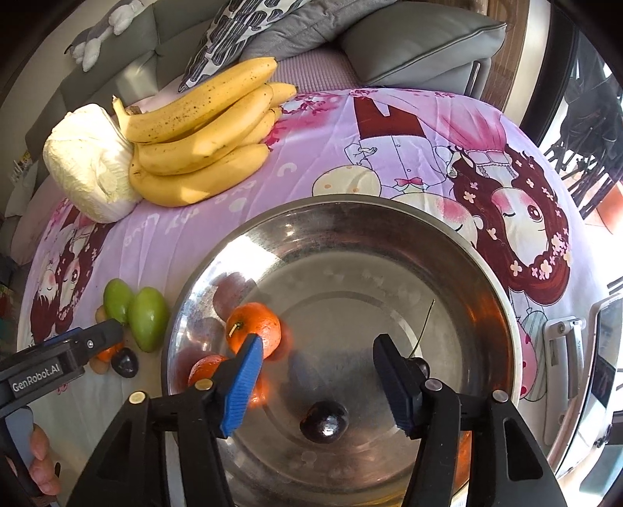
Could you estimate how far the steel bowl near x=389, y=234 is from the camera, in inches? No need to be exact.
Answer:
Around 6 in.
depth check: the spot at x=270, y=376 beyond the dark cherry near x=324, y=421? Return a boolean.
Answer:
True
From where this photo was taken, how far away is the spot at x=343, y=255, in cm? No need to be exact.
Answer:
Depth: 18 cm.
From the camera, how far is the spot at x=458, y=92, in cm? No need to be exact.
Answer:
Close to 29 cm.
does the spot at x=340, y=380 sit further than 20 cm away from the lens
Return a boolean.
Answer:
False
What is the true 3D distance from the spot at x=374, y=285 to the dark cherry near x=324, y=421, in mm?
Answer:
It comes to 97 mm.
